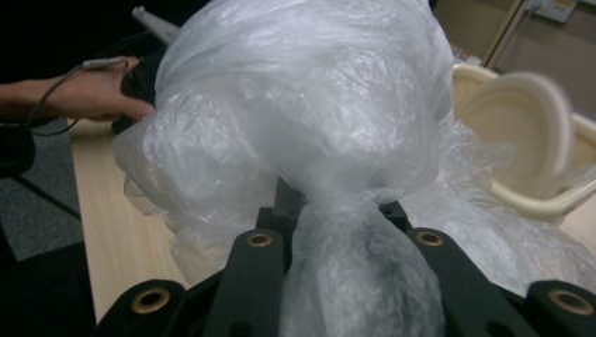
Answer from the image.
Q: Determine the distance from the bag at (302, 120) to the bin at (534, 204).
A: It's about 14.9cm.
Q: Has point (423, 40) got more than 10cm of space between it and the camera? Yes or no?
A: yes
Q: At what distance from the camera does the bin at (534, 204) appear?
A: It's about 16.6cm away.
Q: What depth would a depth sensor at the camera report for the bag at (302, 120)?
A: Roughly 10.0cm from the viewpoint.
